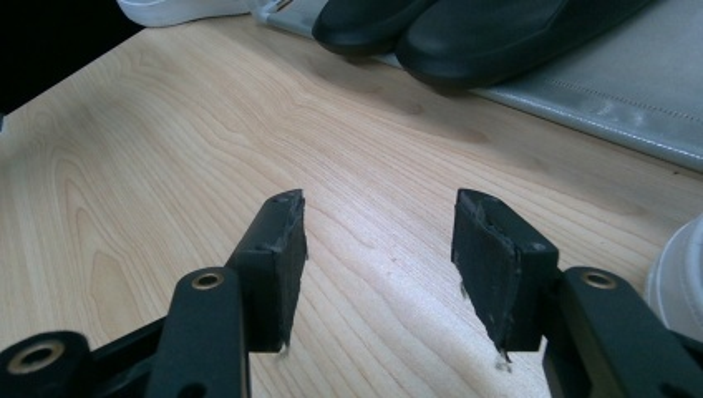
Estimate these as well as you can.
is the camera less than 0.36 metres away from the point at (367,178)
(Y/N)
Y

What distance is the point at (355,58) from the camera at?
0.299 metres

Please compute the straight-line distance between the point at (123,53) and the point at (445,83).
0.419 metres

